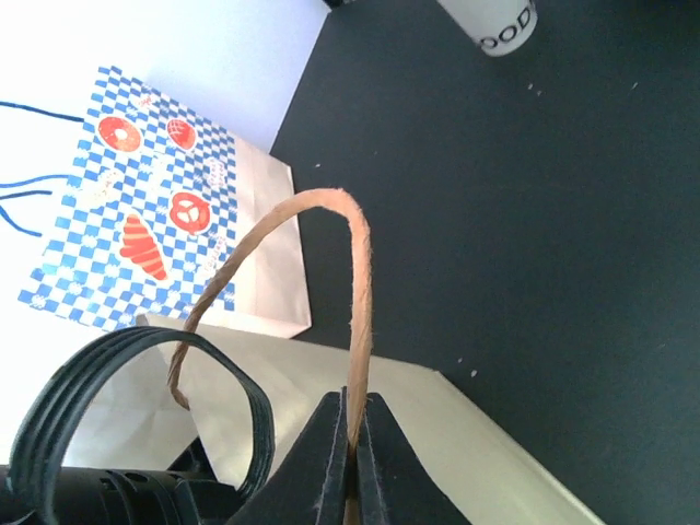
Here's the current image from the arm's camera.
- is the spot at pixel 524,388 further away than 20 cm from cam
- yes
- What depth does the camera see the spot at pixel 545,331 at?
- roughly 33.8 cm
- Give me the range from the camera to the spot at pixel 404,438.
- roughly 6.9 cm
